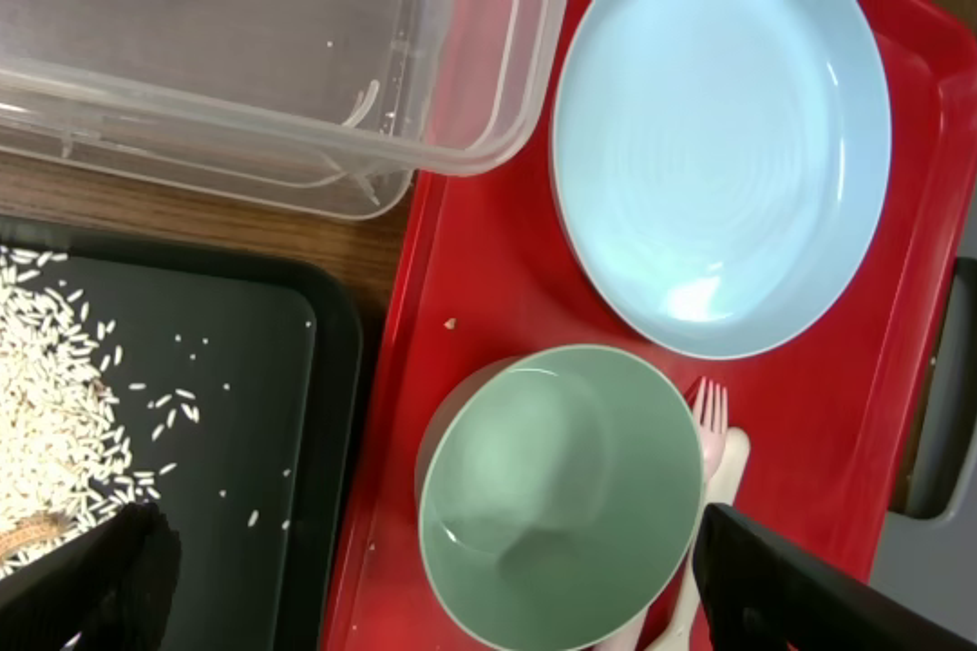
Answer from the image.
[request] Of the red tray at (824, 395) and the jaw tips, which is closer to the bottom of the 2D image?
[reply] The jaw tips.
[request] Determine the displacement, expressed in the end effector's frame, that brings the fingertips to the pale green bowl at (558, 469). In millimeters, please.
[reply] Right by 55 millimeters, then down by 102 millimeters, then forward by 140 millimeters.
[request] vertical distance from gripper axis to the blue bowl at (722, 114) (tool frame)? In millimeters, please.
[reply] Up by 42 millimeters.
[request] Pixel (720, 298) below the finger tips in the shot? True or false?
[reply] False.
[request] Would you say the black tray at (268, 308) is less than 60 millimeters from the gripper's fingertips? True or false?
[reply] False.
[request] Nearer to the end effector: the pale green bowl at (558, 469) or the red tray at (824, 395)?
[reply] The pale green bowl.
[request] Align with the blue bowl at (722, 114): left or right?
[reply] Right.
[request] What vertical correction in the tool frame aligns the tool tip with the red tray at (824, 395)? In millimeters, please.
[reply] Down by 99 millimeters.
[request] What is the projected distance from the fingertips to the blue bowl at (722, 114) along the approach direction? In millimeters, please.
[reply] About 215 millimeters.
